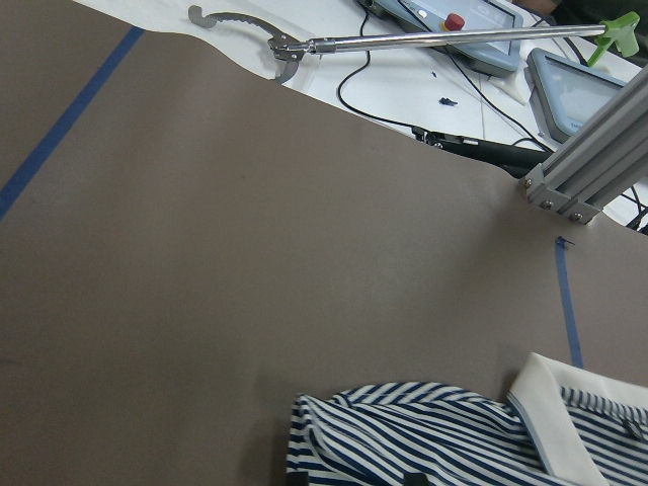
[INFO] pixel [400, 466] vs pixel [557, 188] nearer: Pixel [400, 466].
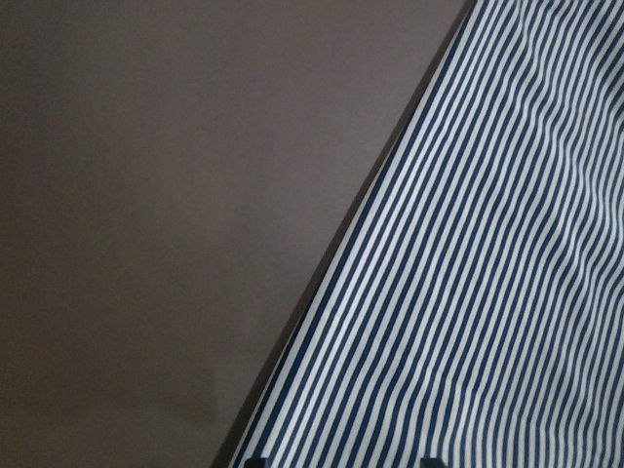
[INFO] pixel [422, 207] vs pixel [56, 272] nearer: Pixel [56, 272].
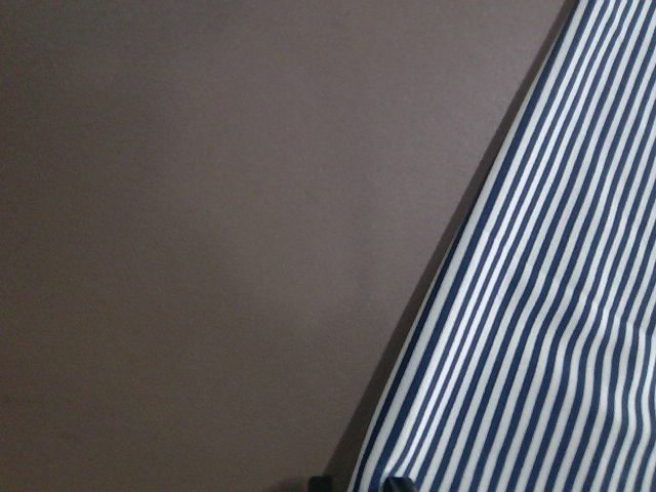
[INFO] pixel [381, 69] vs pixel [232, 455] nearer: Pixel [232, 455].
